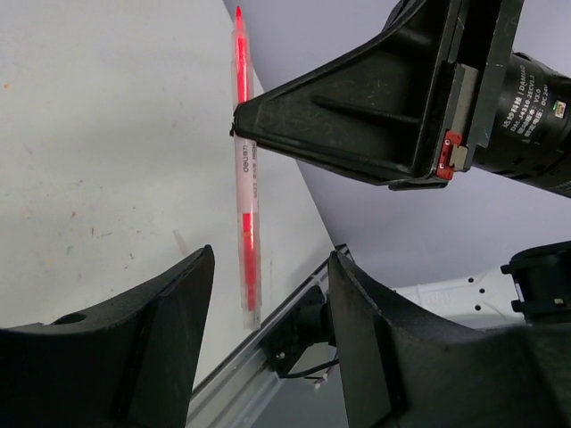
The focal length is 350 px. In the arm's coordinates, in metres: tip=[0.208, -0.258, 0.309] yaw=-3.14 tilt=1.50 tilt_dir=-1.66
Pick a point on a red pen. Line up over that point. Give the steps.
Red pen: pixel (246, 158)
Spot straight below the gripper: (249, 265)
Offset right in the picture ≈ -0.023 m
Offset up in the picture ≈ 0.038 m
Picture right, in the arm's axes = (cos(yaw), sin(yaw)) = (cos(-3.14), sin(-3.14)) = (-1.000, -0.002)
Picture up, in the arm's axes = (-sin(yaw), cos(yaw)) = (0.002, -1.000)
Move = offset right × picture right + offset up × picture up = -0.023 × (-1.000, -0.002) + 0.038 × (0.002, -1.000) = (0.023, -0.038) m
Goal = tip + move = (0.208, -0.258) + (0.023, -0.038) = (0.231, -0.296) m
Length of the move = √(0.023² + (-0.038)²) = 0.044 m
Lined up before moving (within 0.02 m)? 0.044 ≥ 0.02, so no
